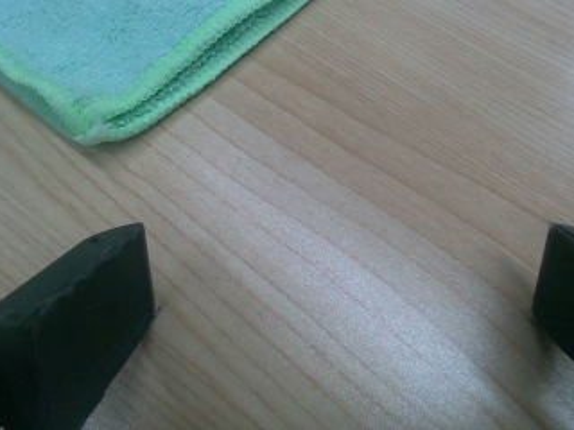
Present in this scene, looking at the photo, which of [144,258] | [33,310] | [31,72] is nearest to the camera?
[33,310]

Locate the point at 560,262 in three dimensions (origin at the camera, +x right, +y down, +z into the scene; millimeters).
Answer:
(55, 10, 74)

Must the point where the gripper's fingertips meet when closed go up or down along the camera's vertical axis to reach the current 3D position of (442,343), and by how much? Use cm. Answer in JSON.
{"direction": "down", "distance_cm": 2.2}

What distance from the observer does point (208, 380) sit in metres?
0.09

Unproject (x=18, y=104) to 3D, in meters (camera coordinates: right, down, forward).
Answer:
(-0.088, -0.036, 0.131)

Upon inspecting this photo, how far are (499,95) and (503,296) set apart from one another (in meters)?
0.07

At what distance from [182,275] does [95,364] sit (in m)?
0.04

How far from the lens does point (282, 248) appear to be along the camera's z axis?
10.4 centimetres

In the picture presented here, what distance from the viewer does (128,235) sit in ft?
0.25

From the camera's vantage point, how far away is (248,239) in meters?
0.11

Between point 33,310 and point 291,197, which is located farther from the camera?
point 291,197

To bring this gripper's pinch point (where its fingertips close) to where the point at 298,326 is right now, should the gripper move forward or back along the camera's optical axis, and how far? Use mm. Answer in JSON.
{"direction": "back", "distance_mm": 17}

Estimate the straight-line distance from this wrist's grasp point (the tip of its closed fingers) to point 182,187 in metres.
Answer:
0.05

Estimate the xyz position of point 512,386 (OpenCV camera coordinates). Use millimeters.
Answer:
(52, 39, 86)

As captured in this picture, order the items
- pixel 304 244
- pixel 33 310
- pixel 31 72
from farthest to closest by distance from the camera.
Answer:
pixel 31 72 > pixel 304 244 > pixel 33 310

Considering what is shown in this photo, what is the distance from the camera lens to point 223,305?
0.10 m

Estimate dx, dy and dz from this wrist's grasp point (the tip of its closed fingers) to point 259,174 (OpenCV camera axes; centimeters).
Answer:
(-2.3, -2.0, 0.3)

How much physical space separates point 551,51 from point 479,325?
104mm

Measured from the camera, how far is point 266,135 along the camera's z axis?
0.396 feet

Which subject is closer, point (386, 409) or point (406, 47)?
point (386, 409)

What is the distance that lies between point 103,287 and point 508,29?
0.507 ft

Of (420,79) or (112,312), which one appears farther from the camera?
(420,79)

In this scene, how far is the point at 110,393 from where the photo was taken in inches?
3.57

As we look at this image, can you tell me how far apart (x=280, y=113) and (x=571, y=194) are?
89mm

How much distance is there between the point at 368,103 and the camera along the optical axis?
125mm

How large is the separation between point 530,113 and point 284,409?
114 mm

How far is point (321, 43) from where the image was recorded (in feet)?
0.45
